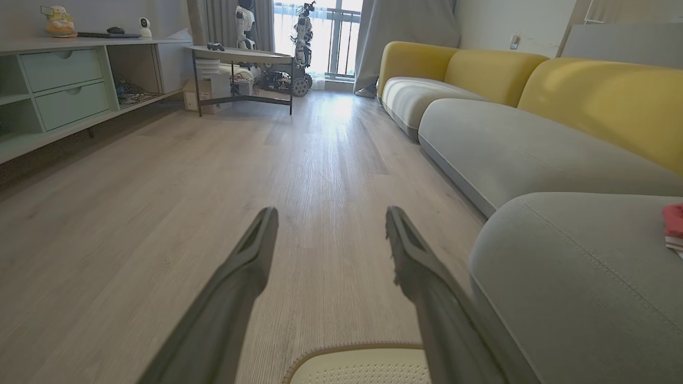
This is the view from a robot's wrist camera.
**Which is closest to the camera between point (623, 175) and point (634, 145)?**
Point (623, 175).

**What depth does the camera see point (48, 183) at?**
1017 mm.

**Depth ordering question: point (145, 224) in front of point (223, 176) relative to the camera? Answer yes or no.**
Yes.

**i need the depth for point (609, 154)**
859 mm.

